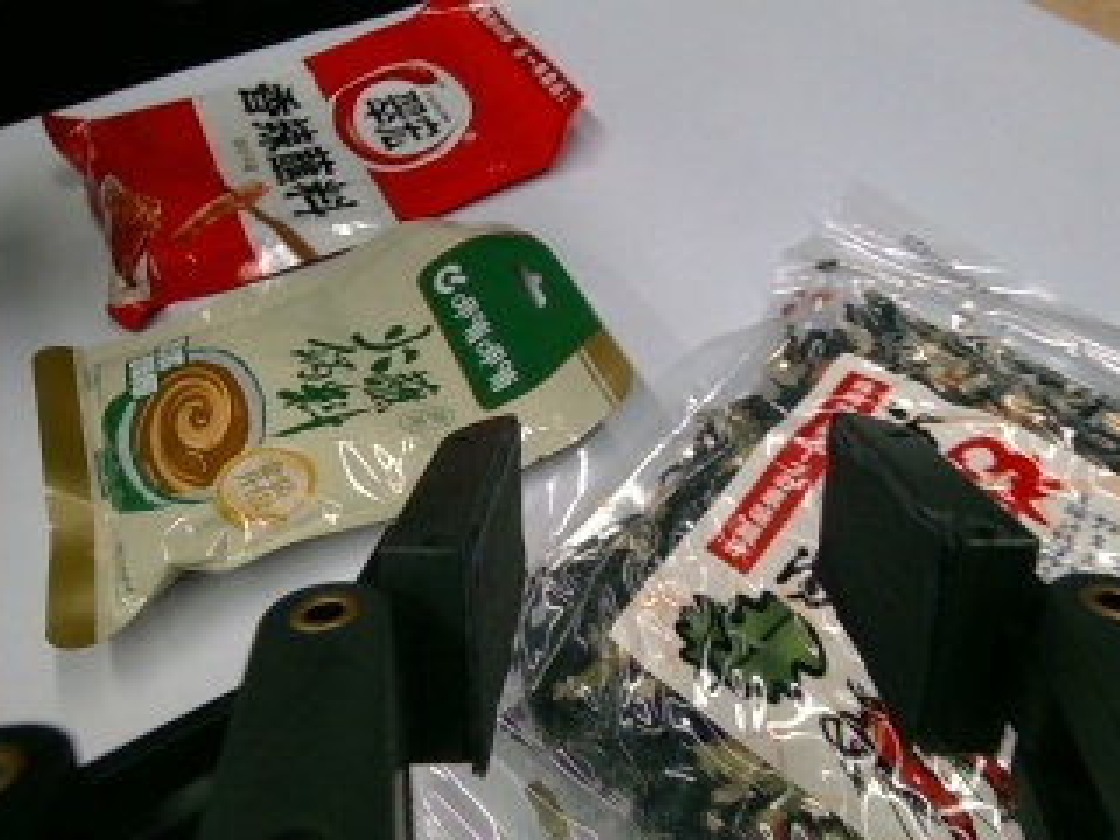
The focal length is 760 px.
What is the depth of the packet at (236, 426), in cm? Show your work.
Physical size: about 17.7 cm
Edges: (51, 503), (576, 287)
Size in pixels = sqrt((576 - 51)^2 + (503 - 287)^2) = 568 px
Distance from the camera = focal length * physical size / size in pixels = 760 * 17.7 / 568 = 23.7 cm
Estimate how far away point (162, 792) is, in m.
0.062
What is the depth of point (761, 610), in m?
0.188
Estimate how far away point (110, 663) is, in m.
0.215
